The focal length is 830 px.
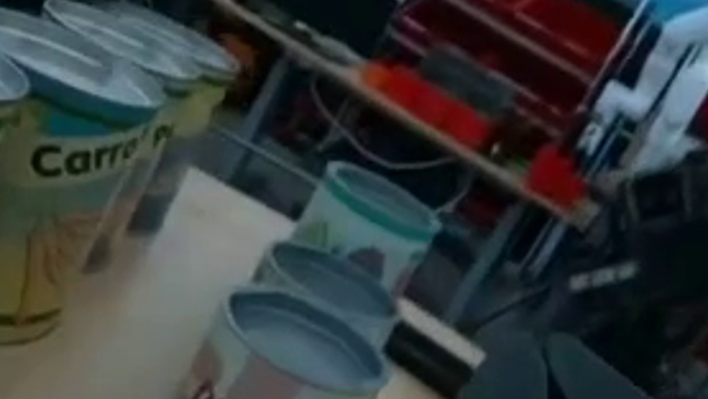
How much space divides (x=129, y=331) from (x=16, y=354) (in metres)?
0.056

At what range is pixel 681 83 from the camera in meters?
2.625

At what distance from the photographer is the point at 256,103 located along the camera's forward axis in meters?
3.690

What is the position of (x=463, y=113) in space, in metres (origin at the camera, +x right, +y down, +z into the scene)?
(0.450, -0.344, 3.331)

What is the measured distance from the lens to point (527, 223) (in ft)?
11.567

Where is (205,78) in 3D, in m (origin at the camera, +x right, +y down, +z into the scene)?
(-0.070, -0.059, 0.421)

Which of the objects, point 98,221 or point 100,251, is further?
point 100,251

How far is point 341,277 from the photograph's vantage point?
1.219 ft

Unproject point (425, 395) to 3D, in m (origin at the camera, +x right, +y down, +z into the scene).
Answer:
(0.073, 0.195, 0.817)

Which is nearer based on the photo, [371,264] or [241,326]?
[241,326]

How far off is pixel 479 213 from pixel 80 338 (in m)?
3.286

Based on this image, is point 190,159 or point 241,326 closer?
point 241,326

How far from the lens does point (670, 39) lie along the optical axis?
2.698 meters

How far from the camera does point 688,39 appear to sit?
2632 mm

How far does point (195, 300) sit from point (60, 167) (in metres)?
0.136

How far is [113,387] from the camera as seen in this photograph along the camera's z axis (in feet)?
1.037

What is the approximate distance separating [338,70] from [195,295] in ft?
10.397

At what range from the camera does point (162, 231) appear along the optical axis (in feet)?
1.539

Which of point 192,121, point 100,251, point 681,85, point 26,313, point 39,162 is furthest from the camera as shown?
point 681,85

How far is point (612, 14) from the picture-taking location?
12.935 feet

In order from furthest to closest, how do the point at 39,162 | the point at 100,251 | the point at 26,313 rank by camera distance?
the point at 100,251
the point at 26,313
the point at 39,162

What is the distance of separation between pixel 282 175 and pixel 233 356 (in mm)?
3452

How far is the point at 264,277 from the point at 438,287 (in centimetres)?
344.3
